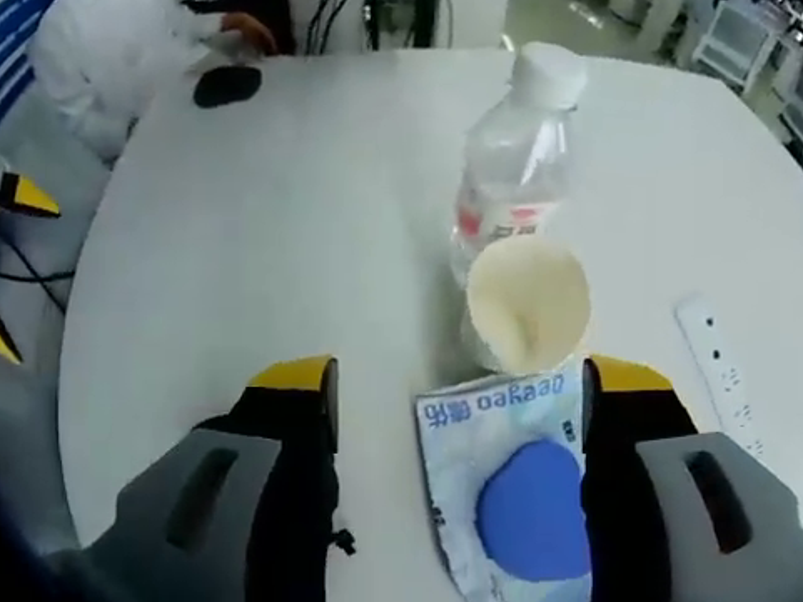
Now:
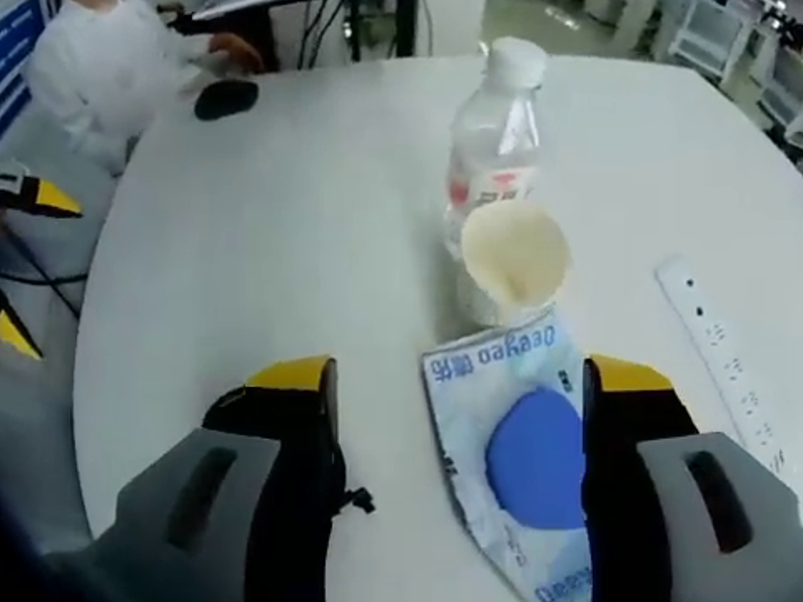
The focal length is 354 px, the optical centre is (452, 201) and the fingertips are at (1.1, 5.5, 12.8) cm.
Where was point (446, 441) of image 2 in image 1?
[435, 490]
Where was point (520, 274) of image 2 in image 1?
[533, 319]
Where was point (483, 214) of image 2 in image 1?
[497, 250]
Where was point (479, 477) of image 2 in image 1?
[468, 527]
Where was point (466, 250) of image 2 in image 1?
[473, 290]
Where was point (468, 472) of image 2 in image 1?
[456, 522]
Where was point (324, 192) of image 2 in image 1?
[323, 196]
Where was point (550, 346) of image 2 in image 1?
[557, 394]
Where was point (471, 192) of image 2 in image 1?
[484, 224]
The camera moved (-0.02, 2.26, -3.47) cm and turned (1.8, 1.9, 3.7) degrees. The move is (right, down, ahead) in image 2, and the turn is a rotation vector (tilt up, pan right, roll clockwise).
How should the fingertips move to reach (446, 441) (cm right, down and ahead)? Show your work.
Same point in image 1: (435, 490)
Lens distortion: too large to triangulate
Depth ≈ 18.0 cm
Right of the camera ≈ -0.3 cm
Down from the camera ≈ 14.7 cm
Offset = (right, down, depth) − fingertips = (-0.3, 14.7, 18.0) − (1.1, 5.5, 12.8) = (-1.4, 9.2, 5.2) cm
Between the fingers? no
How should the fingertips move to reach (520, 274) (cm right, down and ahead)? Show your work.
Same point in image 1: (533, 319)
Lens distortion: too large to triangulate
Depth ≈ 19.7 cm
Right of the camera ≈ 3.9 cm
Down from the camera ≈ 4.2 cm
Offset = (right, down, depth) − fingertips = (3.9, 4.2, 19.7) − (1.1, 5.5, 12.8) = (2.8, -1.3, 6.9) cm
Between the fingers? no
